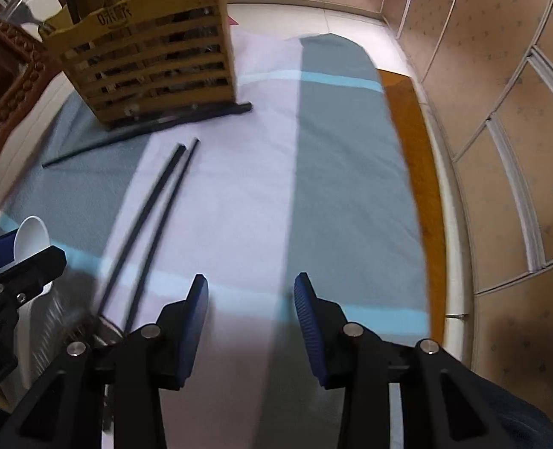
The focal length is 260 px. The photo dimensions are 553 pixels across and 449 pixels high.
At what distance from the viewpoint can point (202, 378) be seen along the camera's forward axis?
0.130 metres

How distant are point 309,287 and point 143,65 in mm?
195

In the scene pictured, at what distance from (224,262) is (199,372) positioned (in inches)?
2.76

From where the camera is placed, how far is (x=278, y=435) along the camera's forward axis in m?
0.116

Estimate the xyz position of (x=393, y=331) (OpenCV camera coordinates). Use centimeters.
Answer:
(7.0, 6.3, 13.5)

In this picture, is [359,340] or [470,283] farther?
[470,283]

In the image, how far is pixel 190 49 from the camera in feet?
0.516

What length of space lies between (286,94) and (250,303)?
0.583ft

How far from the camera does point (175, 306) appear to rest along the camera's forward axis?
3.56 inches

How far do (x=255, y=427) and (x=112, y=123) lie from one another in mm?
281

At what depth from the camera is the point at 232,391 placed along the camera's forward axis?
0.418ft

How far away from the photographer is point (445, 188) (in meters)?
0.692

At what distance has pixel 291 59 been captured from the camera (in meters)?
0.237

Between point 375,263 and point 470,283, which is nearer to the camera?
point 375,263

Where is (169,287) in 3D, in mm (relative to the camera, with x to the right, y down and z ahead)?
(-67, 41, 154)

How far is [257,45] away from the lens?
0.260 m

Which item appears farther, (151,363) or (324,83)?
(324,83)

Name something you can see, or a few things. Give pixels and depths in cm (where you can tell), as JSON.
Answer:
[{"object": "spoon bowl", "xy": [30, 236]}, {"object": "slatted wooden utensil holder", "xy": [153, 62], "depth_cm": 15.8}]
